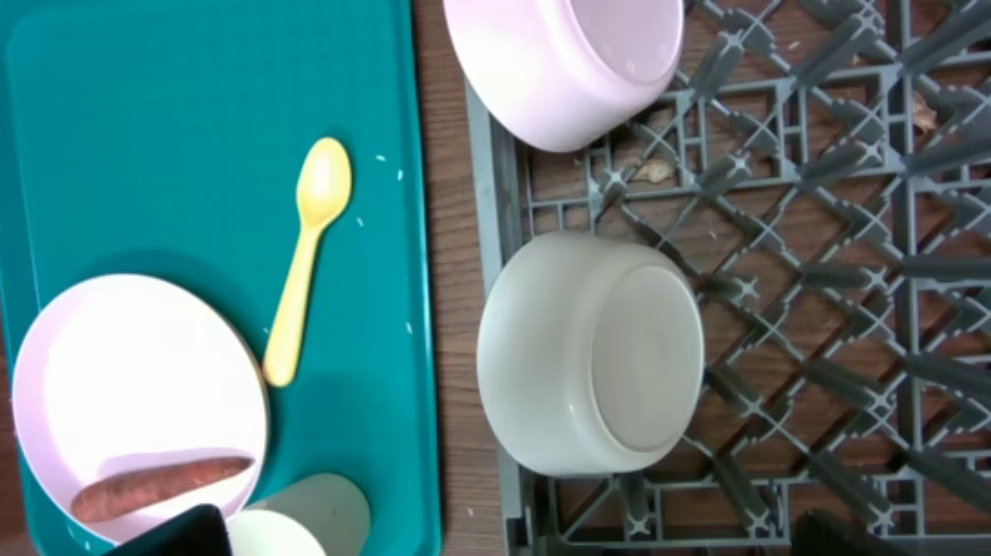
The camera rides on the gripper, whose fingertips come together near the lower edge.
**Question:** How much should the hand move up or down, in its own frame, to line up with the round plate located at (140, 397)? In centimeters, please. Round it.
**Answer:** It's 14 centimeters down in the gripper's frame.

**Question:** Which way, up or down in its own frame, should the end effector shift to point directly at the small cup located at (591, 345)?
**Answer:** You'd move down.

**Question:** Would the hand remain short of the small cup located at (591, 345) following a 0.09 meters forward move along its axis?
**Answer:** yes

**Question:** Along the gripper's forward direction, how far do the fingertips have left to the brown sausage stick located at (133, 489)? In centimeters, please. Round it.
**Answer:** 23 centimeters ahead.

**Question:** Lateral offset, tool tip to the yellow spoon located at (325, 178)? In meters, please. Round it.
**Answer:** Just about 0.11 meters left.

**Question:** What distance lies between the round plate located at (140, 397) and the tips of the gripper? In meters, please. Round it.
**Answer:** About 0.40 meters straight-line.

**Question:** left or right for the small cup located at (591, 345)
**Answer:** Confirmed: right.

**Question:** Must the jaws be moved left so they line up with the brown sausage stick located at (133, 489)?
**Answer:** yes

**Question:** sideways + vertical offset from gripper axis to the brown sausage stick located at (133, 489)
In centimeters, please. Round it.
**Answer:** Shift 25 centimeters left and 19 centimeters down.

